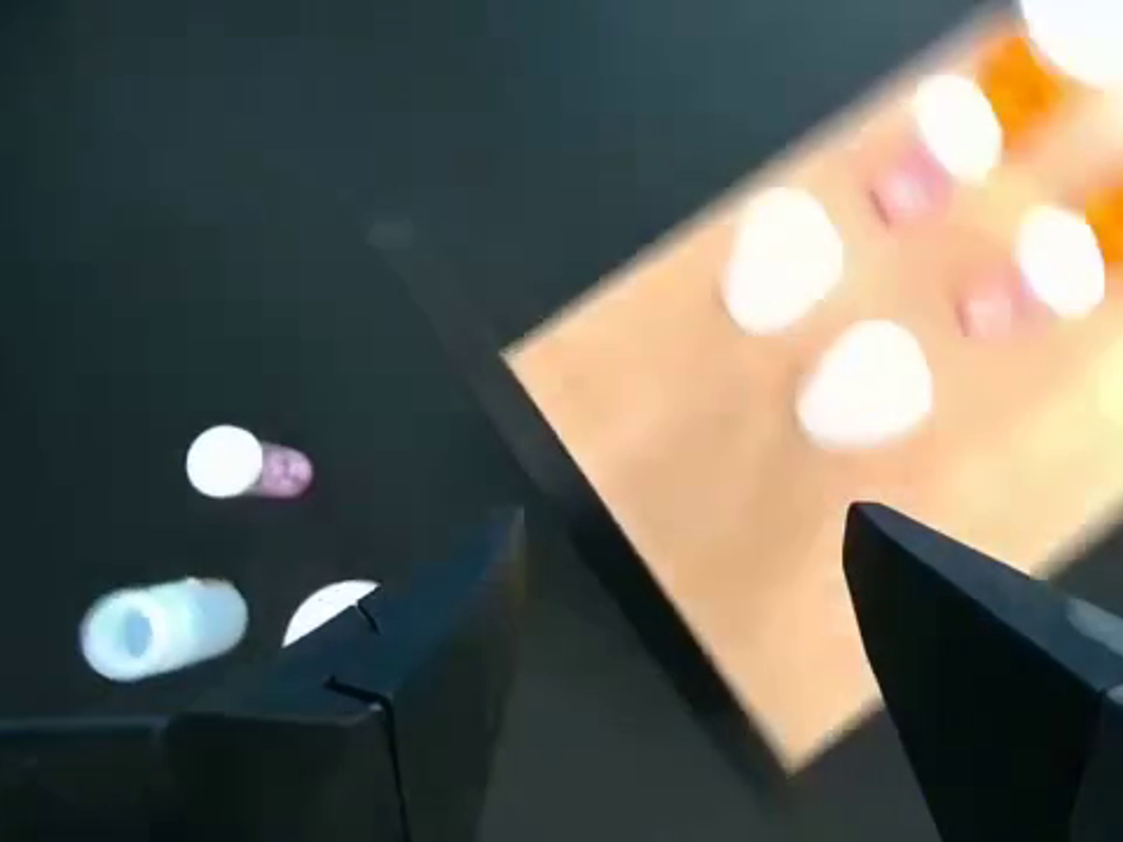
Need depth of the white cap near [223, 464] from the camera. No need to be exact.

28cm

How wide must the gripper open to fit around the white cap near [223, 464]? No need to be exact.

3cm

